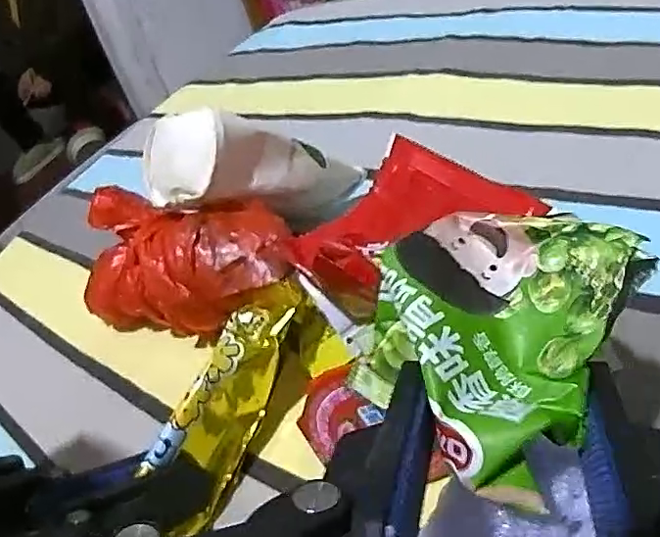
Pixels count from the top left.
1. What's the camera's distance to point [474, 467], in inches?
It's about 4.2 inches away.
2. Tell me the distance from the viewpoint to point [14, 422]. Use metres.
Approximately 0.273 metres.
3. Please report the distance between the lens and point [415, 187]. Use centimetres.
The depth is 20.6 centimetres.
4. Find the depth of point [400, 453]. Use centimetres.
9.3 centimetres or so.
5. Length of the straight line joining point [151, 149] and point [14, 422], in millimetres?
The distance is about 156 millimetres.
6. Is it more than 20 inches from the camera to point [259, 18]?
Yes.
